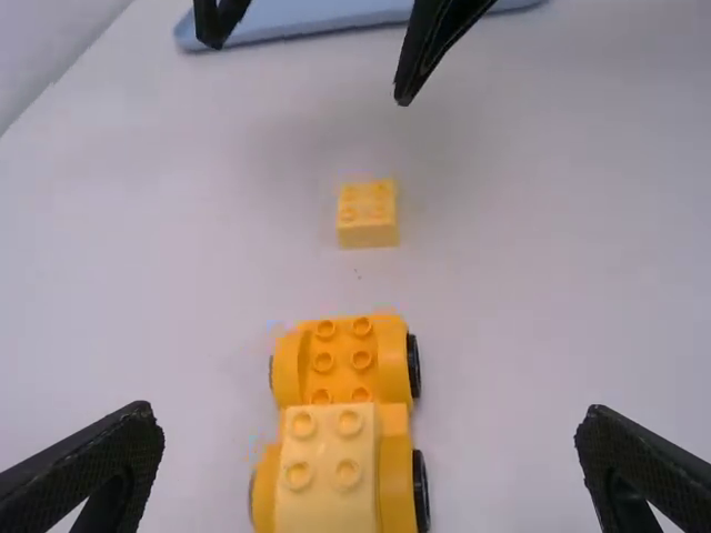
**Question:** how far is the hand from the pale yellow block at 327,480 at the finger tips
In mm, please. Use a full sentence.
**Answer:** Distance from the claw tips to the pale yellow block at 327,480 is estimated at 55 mm.

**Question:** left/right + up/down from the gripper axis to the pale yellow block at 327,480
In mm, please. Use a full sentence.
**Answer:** Aligning the claw with the pale yellow block at 327,480 in the gripper frame takes 13 mm to the left and 48 mm down.

